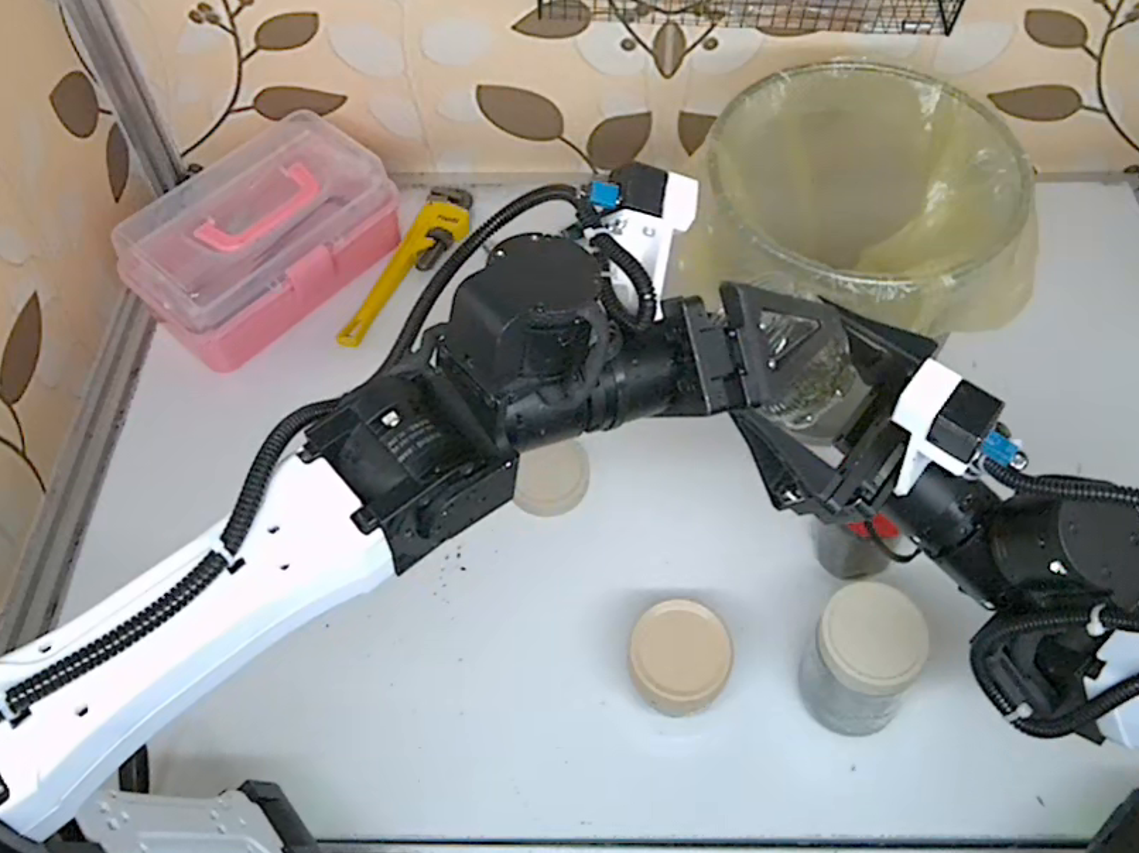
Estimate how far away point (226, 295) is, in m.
1.01
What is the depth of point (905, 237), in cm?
91.8
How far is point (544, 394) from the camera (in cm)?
53.9
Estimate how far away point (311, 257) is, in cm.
105.6
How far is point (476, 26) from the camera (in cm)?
109.9
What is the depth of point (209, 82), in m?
1.17
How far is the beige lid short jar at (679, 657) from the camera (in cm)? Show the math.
Edges: (626, 657), (732, 657)
Actual size ≈ 8.2 cm
Apparent size = 732 - 626 = 106 px
Focal length ≈ 1040 px
Distance from the camera = focal length · actual size / apparent size = 1040 · 8.2 / 106 = 80.5 cm
